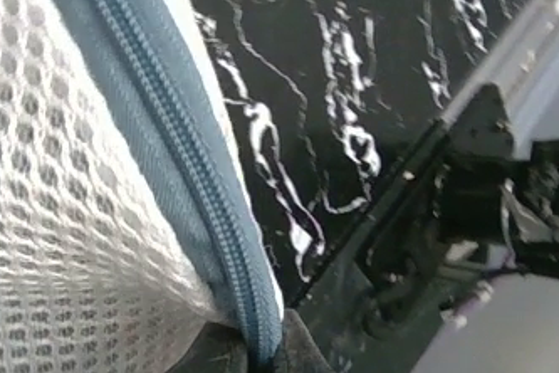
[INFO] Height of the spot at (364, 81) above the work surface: 0.0 centimeters.
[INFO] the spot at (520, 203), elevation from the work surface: 7.4 centimeters.
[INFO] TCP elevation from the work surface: 18.2 centimeters.
